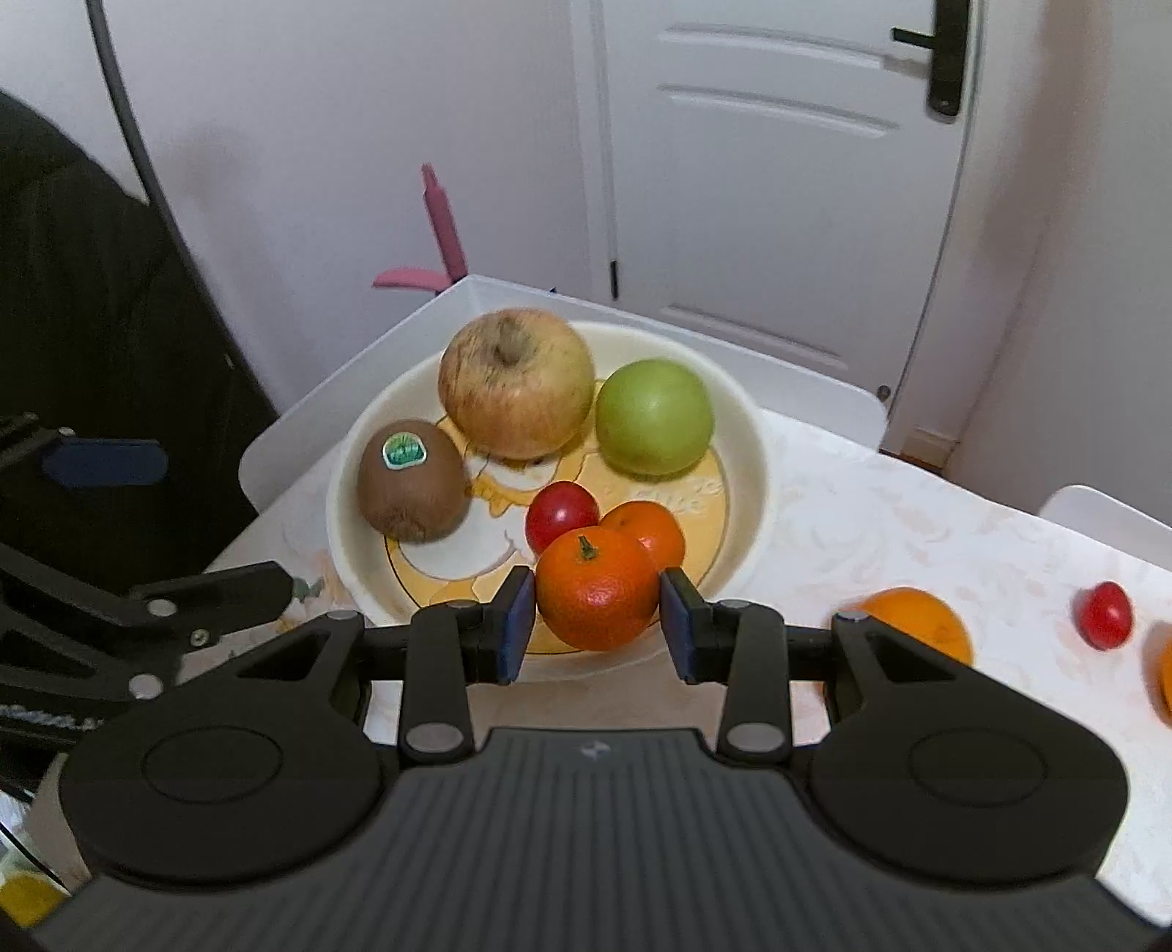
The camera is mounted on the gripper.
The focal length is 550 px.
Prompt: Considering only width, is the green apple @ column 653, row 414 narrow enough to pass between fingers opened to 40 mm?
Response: no

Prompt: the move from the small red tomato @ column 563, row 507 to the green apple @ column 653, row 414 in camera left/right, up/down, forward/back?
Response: right: 37 mm / up: 37 mm / forward: 17 mm

